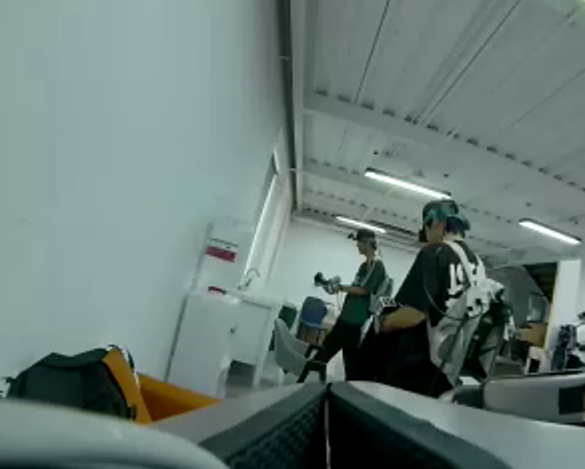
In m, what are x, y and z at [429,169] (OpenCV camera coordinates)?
(1.735, -0.838, 3.563)

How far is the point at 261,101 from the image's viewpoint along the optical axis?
2119mm

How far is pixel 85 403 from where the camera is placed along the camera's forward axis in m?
0.574

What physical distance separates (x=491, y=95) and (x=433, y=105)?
52.7 centimetres

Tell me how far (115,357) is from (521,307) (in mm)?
5042

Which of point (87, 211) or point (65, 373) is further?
point (87, 211)

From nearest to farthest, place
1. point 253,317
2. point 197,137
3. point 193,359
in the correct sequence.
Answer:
point 197,137
point 193,359
point 253,317

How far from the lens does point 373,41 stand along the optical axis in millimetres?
1929

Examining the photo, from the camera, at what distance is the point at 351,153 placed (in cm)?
384.5

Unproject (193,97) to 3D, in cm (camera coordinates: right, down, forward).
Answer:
(-41.6, -56.6, 117.3)

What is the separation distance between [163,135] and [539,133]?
2.982 meters

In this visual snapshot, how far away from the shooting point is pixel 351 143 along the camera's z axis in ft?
11.675

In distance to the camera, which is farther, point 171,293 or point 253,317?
point 253,317

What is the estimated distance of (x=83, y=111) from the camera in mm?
647

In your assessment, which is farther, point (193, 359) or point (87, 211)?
point (193, 359)

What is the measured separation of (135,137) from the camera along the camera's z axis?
0.892 metres

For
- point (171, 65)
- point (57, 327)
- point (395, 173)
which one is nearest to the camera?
point (57, 327)

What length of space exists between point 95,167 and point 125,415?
63.2 centimetres

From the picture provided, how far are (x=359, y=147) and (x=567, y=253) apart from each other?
362.1 cm

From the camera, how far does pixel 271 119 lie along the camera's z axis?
257.1 cm

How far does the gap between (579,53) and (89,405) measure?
2803mm

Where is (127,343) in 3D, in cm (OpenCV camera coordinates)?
(-66.7, 43.4, 110.9)

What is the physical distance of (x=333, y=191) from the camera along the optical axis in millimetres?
4154
